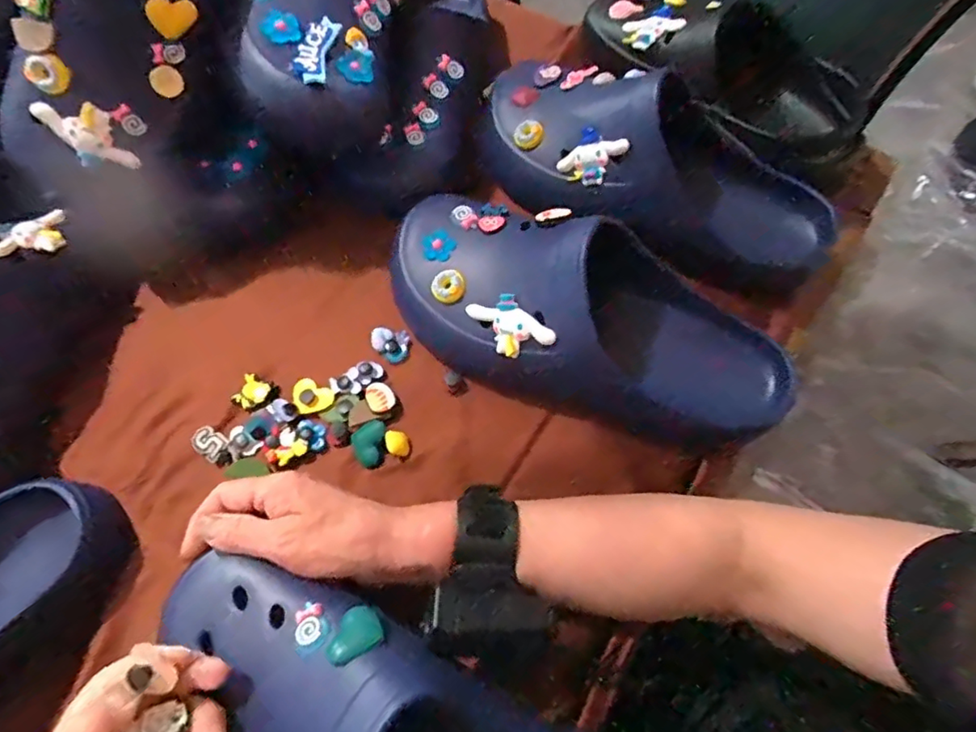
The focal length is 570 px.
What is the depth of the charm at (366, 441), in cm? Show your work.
Endpoints: (371, 420), (370, 469)
Physical size ≈ 3.4 cm
Apparent size = √((371 - 370)² + (469 - 420)²) = 49 px
Depth = focal length · physical size / apparent size = 570 · 3.4 / 49 = 39.6 cm
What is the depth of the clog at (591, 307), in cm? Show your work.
Endpoints: (391, 255), (795, 381)
Physical size ≈ 29.1 cm
Apparent size = √((795 - 391)² + (381 - 255)²) = 423 px
Depth = focal length · physical size / apparent size = 570 · 29.1 / 423 = 39.2 cm
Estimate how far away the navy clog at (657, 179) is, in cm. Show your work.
Endpoints: (487, 97), (835, 236)
Physical size ≈ 28.7 cm
Apparent size = √((835 - 487)² + (236 - 97)²) = 375 px
Depth = focal length · physical size / apparent size = 570 · 28.7 / 375 = 43.6 cm
